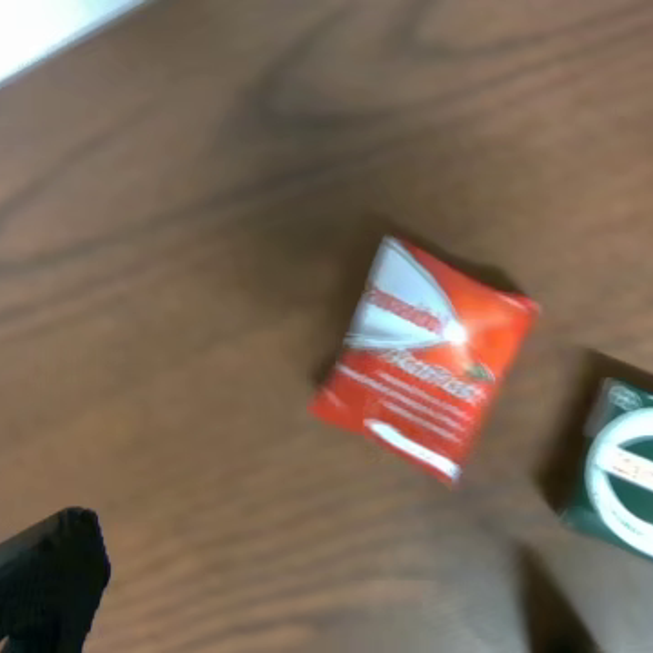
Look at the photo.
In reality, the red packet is 6.6 centimeters wide.
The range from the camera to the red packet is 25.1 centimeters.
